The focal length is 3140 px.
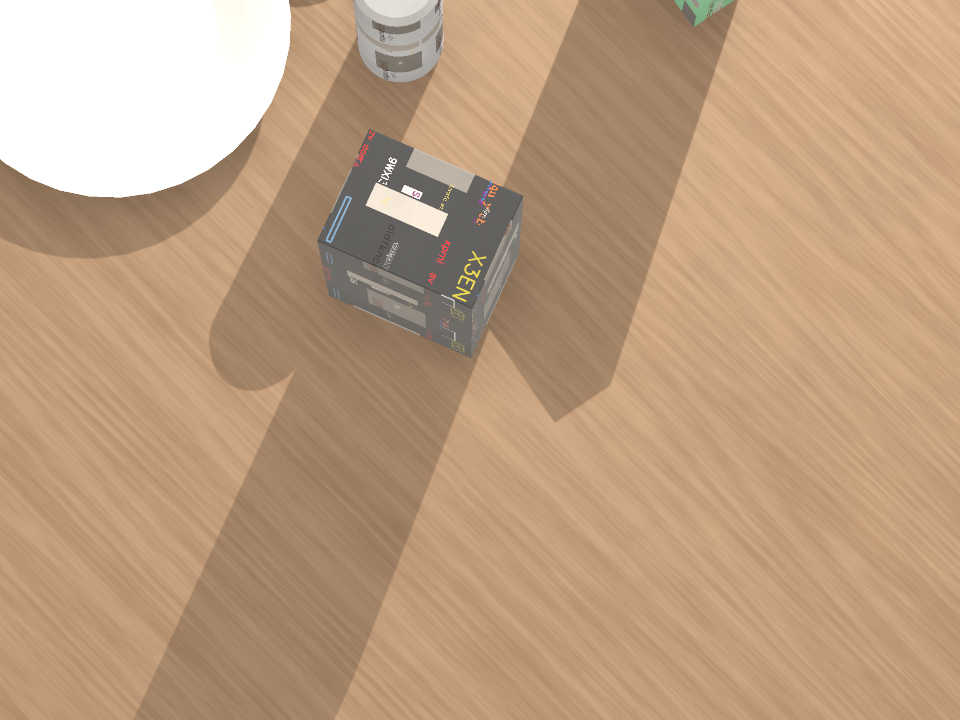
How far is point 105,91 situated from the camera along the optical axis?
194.5 cm

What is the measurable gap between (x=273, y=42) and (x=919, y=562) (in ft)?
1.665

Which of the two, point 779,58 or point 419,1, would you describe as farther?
point 779,58

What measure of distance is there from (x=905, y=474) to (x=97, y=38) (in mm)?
567

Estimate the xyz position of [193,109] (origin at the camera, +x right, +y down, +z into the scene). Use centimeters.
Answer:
(-17.7, -15.5, 194.1)

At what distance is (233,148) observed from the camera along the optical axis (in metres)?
1.919

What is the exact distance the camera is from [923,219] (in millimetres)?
1938

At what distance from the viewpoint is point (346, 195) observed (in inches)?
69.82

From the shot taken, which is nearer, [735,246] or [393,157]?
[393,157]

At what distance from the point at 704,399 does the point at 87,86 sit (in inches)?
16.85

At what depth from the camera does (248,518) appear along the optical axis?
190.4 cm

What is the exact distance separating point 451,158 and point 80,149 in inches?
9.01

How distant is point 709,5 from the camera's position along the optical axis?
6.330ft

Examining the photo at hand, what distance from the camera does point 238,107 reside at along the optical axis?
193.1 cm

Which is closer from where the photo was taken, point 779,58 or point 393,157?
point 393,157

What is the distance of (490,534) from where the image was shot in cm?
190.3

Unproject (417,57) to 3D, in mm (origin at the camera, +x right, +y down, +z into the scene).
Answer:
(-38, -183, 1900)

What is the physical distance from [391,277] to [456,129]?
19.8 centimetres

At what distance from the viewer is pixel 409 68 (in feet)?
6.291

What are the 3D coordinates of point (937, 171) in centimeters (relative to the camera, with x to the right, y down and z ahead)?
(28.3, -11.7, 194.4)

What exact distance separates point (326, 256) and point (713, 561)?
30.9 centimetres
